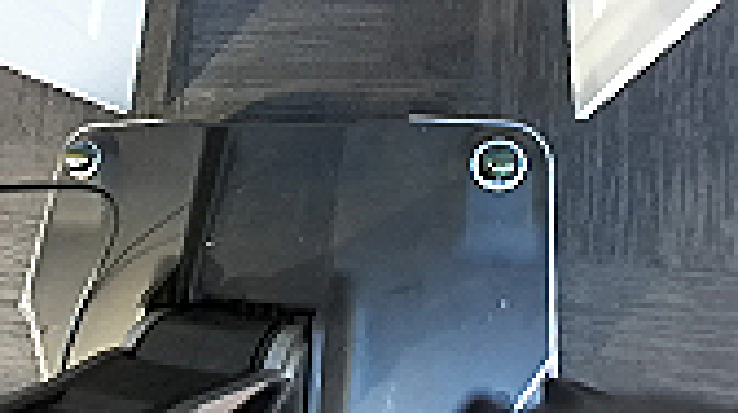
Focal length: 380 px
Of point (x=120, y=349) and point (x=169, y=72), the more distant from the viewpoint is point (x=169, y=72).
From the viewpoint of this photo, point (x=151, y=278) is 0.48 m away.
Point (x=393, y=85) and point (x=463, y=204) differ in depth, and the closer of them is point (x=463, y=204).
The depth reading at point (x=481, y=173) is 0.42 m.
